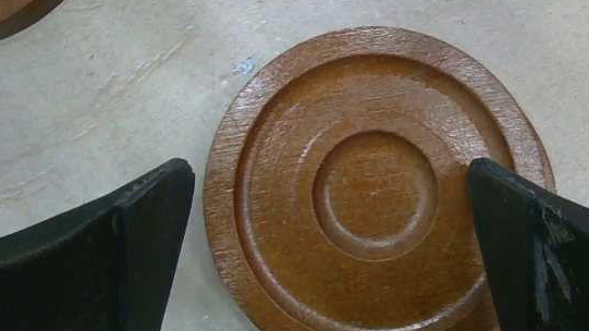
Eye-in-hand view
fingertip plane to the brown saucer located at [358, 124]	0.6 inches
